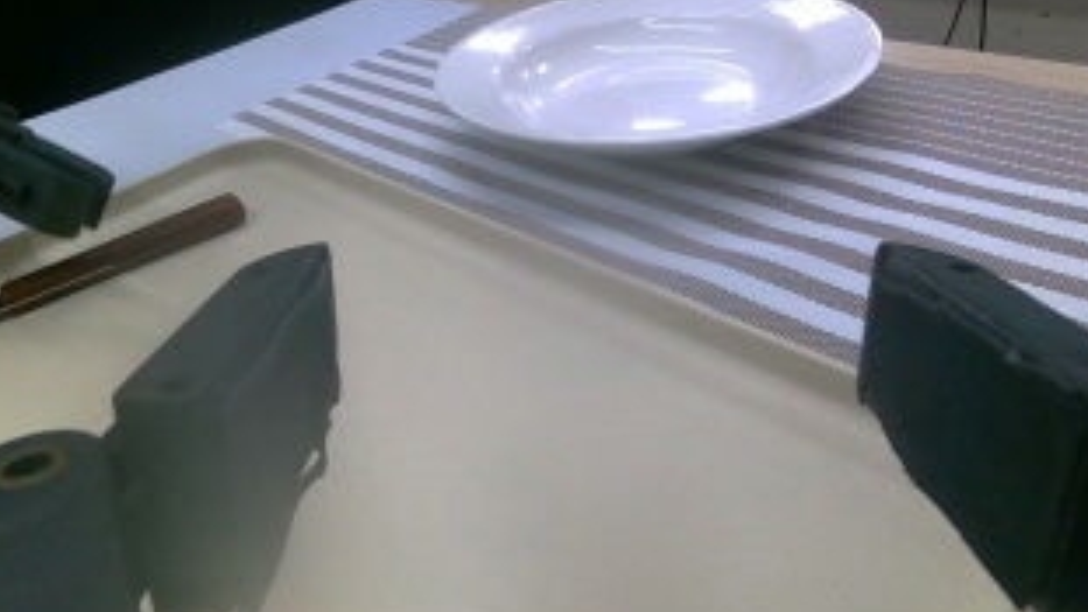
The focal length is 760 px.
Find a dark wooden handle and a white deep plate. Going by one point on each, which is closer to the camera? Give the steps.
Dark wooden handle: at (215, 215), depth ≈ 33.2 cm
White deep plate: at (652, 68), depth ≈ 42.1 cm
Depths: 33.2 < 42.1
Closer to the camera: dark wooden handle
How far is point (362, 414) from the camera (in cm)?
22.9
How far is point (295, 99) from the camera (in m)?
0.468
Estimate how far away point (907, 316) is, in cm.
8.5
